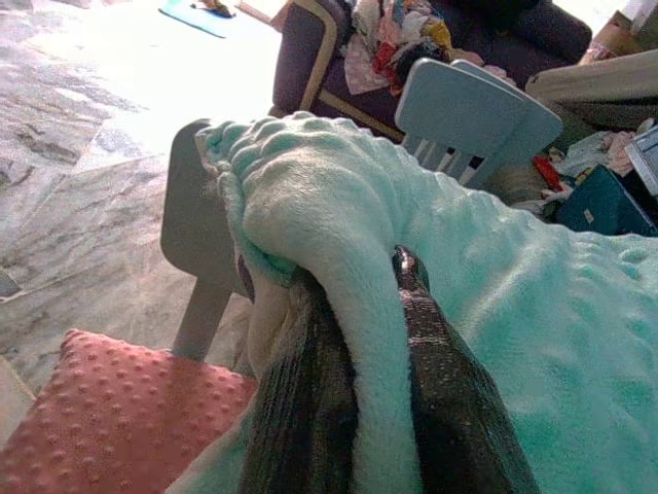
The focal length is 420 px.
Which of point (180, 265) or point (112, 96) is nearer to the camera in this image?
point (180, 265)

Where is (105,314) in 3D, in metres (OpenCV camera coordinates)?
(-0.520, 0.154, 0.943)

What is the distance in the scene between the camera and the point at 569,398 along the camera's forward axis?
0.096 metres

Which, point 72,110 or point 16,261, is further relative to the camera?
point 72,110

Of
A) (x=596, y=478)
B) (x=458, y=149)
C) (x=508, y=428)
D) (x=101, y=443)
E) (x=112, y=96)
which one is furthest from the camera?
(x=112, y=96)

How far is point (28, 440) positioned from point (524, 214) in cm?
51.0

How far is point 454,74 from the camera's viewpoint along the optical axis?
1.037m

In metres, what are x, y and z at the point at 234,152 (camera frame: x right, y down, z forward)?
(-0.034, -0.032, 0.142)

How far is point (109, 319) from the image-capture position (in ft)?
3.080

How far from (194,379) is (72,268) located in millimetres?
663

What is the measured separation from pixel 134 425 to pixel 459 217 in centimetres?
45.8

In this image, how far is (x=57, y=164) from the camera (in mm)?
1193

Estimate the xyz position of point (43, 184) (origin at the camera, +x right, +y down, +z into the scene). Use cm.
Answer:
(-78.9, -16.7, 112.6)

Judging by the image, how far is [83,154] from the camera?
1261 millimetres

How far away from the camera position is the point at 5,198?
3.446ft

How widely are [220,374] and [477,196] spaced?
471mm

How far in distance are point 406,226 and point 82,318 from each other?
0.995m

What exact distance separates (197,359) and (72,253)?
65.7 centimetres

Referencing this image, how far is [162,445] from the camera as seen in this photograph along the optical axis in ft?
1.479

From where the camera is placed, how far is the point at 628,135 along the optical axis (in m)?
1.398

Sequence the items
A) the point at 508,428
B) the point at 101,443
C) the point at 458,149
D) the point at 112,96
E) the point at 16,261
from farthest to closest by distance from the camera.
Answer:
the point at 112,96, the point at 458,149, the point at 16,261, the point at 101,443, the point at 508,428

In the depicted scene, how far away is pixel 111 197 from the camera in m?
1.186

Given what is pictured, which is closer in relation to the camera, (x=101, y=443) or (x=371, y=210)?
(x=371, y=210)
